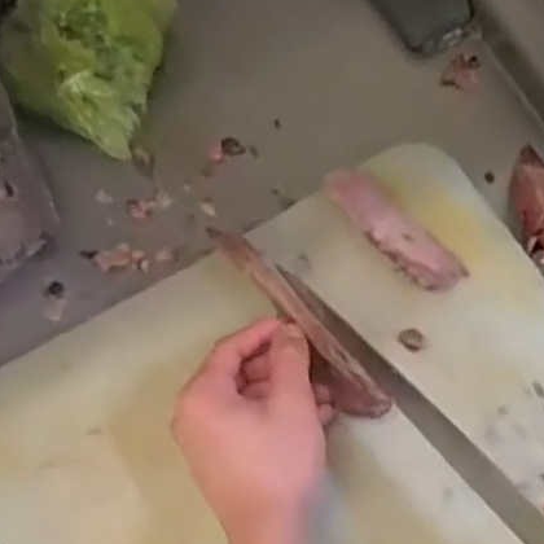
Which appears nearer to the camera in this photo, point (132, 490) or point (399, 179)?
point (132, 490)

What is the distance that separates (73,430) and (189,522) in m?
0.093

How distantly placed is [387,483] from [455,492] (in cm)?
4.2

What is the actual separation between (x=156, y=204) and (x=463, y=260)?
0.726 feet

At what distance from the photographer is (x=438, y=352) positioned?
0.552 m

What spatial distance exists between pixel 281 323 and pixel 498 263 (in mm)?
147

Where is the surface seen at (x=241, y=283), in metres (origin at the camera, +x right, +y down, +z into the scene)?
(-0.019, 0.007, 0.572)

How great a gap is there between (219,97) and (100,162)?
0.324 feet

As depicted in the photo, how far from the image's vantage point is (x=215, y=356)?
524 millimetres

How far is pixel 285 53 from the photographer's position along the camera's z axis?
677mm

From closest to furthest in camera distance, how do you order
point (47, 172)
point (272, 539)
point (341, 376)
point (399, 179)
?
point (272, 539) < point (341, 376) < point (399, 179) < point (47, 172)

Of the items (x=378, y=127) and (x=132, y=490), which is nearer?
(x=132, y=490)

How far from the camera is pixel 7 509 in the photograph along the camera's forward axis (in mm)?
531

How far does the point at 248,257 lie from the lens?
0.564 meters

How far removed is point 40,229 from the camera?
0.616 m

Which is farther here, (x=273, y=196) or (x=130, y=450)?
(x=273, y=196)

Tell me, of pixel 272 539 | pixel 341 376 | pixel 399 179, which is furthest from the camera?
pixel 399 179

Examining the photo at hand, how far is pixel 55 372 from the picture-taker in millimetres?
562

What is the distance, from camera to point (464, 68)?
2.151ft

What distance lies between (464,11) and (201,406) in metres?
0.372

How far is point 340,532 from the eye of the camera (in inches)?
20.39

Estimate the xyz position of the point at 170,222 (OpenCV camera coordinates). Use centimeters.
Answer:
(-7.1, -3.4, 63.3)

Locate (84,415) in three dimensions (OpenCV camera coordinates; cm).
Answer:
(-11.6, 8.9, 55.1)
